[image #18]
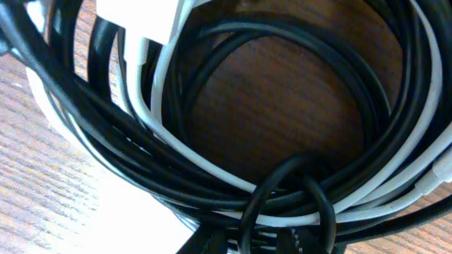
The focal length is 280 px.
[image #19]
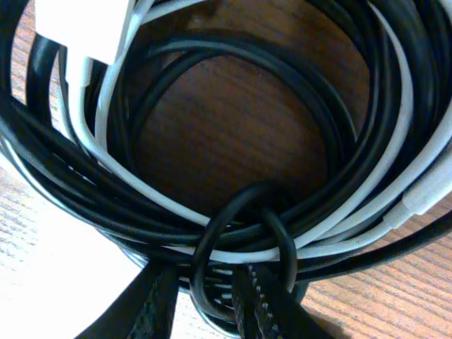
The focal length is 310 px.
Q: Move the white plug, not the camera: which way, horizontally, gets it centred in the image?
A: right
